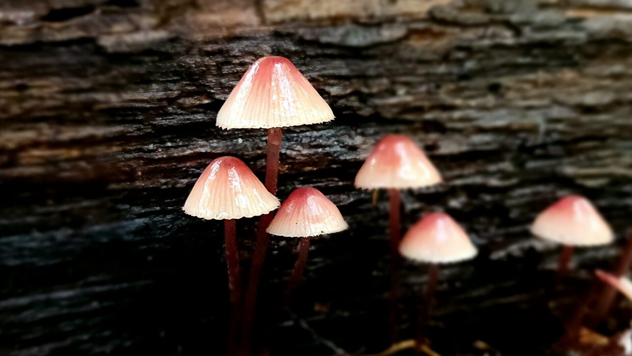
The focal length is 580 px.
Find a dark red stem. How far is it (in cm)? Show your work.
Position in the image: (261, 233)
Edges: (244, 347), (278, 127)
Size in pixels = √((278 - 244)² + (347 - 127)²) = 223 px
True size ≈ 4.7 cm
Distance from the camera = focal length × true size / size in pixels = 580 × 4.7 / 223 = 12.2 cm
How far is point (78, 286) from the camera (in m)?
0.137
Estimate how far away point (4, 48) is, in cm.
11.7
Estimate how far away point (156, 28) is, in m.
0.120
